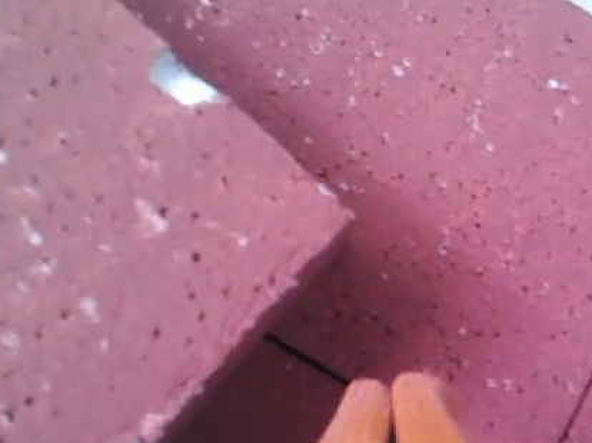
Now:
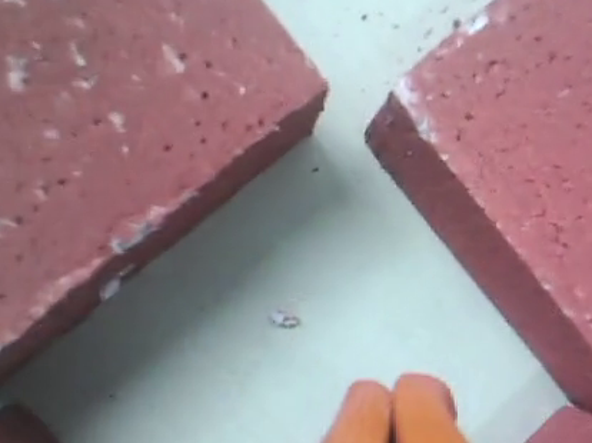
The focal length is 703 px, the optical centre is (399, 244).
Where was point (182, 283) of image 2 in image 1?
out of view
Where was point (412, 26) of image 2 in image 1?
out of view
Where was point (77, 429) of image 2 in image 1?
out of view
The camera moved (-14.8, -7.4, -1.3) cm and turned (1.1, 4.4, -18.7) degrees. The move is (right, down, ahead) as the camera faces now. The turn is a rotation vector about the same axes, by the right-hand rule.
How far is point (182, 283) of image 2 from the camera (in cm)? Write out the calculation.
Same point in image 1: out of view, so can't triangulate
Estimated depth ≈ 20.6 cm
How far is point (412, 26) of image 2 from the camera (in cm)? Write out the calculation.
Same point in image 1: out of view, so can't triangulate
Estimated depth ≈ 22.1 cm
